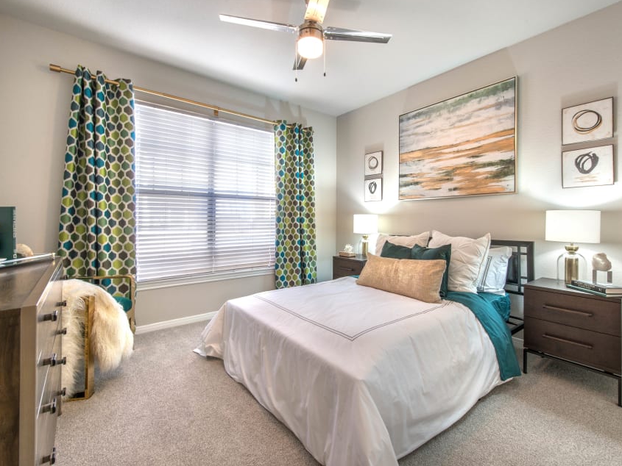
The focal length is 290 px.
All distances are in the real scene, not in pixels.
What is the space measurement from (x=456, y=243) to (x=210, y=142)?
116 inches

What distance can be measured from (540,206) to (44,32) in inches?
183

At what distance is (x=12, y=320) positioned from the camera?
0.79 m

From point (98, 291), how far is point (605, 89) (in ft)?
13.6

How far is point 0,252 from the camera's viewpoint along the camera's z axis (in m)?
1.67

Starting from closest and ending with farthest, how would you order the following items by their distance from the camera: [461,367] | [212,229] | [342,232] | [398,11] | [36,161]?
[461,367] < [398,11] < [36,161] < [212,229] < [342,232]

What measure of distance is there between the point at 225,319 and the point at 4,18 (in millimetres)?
3069

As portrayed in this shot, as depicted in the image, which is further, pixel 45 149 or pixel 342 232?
pixel 342 232

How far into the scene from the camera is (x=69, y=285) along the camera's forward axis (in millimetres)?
2134

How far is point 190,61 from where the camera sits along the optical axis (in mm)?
3159

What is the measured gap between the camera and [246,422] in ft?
5.93

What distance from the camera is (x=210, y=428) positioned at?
5.79 feet

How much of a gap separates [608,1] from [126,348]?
449 centimetres

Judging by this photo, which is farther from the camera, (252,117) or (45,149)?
(252,117)

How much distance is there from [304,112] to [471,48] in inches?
91.0

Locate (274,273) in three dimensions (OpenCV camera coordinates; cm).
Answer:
(-48, 55, 410)

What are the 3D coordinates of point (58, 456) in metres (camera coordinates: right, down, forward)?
(-1.29, 1.15, 1.60)

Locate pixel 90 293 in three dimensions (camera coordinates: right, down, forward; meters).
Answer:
(-1.51, 0.42, 2.11)

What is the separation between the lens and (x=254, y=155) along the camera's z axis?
3943 mm

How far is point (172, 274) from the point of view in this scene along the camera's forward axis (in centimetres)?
338

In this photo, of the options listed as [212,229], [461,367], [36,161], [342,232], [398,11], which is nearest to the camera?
[461,367]

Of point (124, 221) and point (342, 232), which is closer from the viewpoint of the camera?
point (124, 221)

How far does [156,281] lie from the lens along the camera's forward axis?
327cm
